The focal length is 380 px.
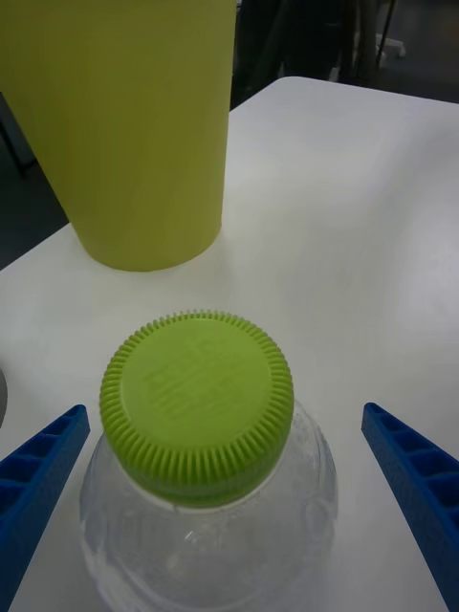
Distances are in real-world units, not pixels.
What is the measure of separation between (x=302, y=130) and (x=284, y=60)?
3.257ft

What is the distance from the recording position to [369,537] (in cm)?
22.3

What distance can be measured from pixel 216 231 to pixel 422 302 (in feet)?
0.708

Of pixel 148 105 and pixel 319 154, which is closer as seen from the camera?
pixel 148 105

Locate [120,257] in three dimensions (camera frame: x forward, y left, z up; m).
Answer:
(0.365, 0.105, 0.049)

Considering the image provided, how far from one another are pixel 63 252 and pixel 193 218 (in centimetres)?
15.1

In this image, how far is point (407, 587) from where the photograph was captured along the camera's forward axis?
20.7cm

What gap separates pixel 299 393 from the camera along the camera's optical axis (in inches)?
11.26

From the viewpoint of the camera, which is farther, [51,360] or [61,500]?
[51,360]

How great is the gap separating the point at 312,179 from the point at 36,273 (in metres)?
0.352

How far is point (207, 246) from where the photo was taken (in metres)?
0.397

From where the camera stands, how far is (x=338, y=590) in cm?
20.6

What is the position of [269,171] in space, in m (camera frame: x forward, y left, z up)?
(0.509, -0.056, 0.185)

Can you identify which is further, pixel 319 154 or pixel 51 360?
pixel 319 154

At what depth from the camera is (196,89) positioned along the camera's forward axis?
0.873 ft

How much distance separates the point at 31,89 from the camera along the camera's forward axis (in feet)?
0.792

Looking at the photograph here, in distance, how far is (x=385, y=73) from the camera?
3175mm
